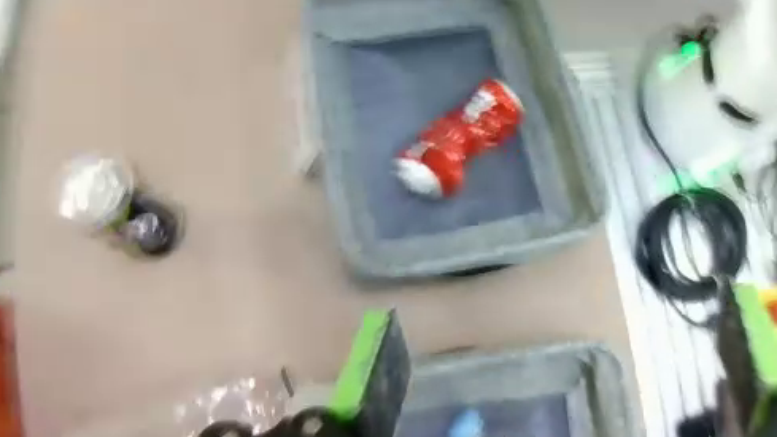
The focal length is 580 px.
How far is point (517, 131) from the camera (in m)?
0.579
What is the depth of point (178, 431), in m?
0.421
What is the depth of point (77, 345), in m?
0.423
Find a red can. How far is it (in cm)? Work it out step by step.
Pixel: (458, 135)
Edges: (411, 190), (510, 91)
Apparent span = sqrt((510 - 411)^2 + (190 - 91)^2) = 140 px
True span ≈ 12.6 cm
Distance from the camera = focal length * true span / apparent span = 580 * 12.6 / 140 = 52.2 cm
